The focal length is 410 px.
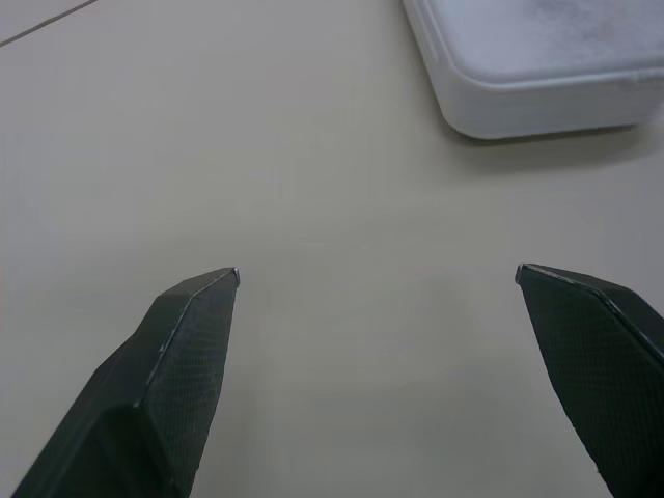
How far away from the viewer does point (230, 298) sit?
0.314 ft

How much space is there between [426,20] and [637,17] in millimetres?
68

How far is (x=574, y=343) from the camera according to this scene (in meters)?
0.077

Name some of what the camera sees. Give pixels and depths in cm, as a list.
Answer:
- white box (529, 63): 12.6 cm

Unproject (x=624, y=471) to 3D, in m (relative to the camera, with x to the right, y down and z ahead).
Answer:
(0.046, 0.035, 0.064)

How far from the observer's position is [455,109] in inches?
5.52

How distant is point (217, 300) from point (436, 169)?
0.100 meters

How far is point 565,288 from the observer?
80 mm

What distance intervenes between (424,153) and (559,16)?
0.062 m

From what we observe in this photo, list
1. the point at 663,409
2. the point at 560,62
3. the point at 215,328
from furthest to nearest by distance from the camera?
the point at 560,62, the point at 215,328, the point at 663,409

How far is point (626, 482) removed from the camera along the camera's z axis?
63mm

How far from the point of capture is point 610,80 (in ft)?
0.408

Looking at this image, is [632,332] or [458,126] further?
[458,126]

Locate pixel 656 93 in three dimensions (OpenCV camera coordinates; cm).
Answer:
(10.4, -5.0, 12.9)

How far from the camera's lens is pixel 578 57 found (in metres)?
0.125

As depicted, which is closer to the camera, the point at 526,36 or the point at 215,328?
the point at 215,328

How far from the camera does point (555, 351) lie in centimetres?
8.5

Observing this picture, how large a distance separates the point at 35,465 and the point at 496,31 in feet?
0.526
